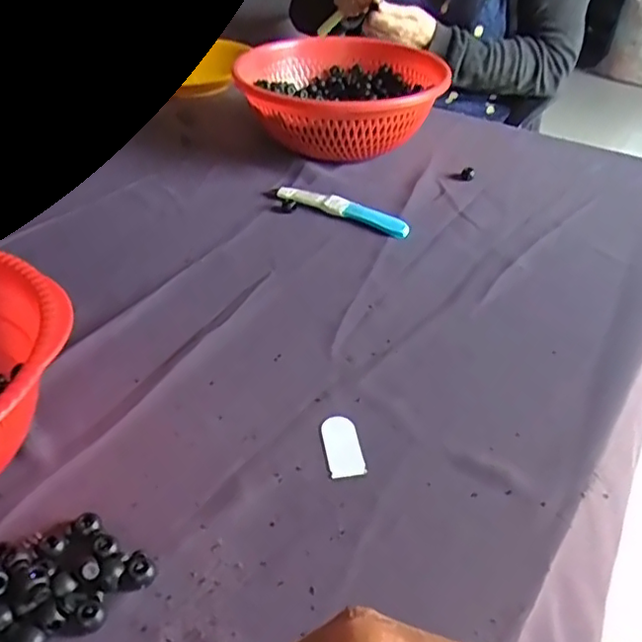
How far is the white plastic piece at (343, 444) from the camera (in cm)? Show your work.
Edge pixels: (333, 416), (348, 478)
True span ≈ 4.3 cm
Apparent span = √((348 − 333)² + (478 − 416)²) = 64 px
Focal length ≈ 610 px
Depth = focal length × true span ÷ apparent span = 610 × 4.3 ÷ 64 = 41.0 cm
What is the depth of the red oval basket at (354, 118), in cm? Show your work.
Edge pixels: (234, 82), (451, 82)
True span ≈ 26.7 cm
Apparent span = 451 − 234 = 217 px
Depth = focal length × true span ÷ apparent span = 610 × 26.7 ÷ 217 = 75.1 cm
